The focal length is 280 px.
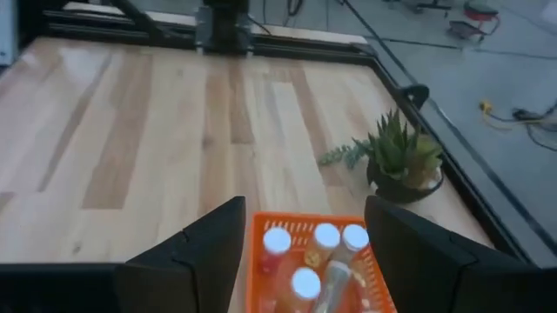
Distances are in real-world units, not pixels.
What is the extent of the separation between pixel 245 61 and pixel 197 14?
0.149 meters

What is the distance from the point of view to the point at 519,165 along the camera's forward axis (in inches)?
78.99

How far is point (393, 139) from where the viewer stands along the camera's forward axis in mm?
349

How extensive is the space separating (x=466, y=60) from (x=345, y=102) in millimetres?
3375

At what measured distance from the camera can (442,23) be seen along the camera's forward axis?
378.8 cm

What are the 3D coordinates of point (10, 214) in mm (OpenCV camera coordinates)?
(-294, 62, 306)

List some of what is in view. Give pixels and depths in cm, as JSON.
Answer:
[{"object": "basket", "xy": [327, 228], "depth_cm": 28.9}]

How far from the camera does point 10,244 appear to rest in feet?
0.934

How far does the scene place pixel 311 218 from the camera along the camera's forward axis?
0.304 m

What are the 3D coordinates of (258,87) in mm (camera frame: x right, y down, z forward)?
(-40, -139, 558)

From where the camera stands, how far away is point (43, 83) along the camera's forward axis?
0.456 m

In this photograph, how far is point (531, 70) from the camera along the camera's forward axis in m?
3.197

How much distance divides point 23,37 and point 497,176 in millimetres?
2408

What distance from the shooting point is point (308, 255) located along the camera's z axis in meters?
0.301

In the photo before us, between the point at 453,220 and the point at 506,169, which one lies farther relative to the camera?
the point at 506,169

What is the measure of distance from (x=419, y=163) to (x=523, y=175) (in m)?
2.209

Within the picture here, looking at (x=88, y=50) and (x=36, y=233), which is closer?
(x=36, y=233)

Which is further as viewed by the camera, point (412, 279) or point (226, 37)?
point (226, 37)
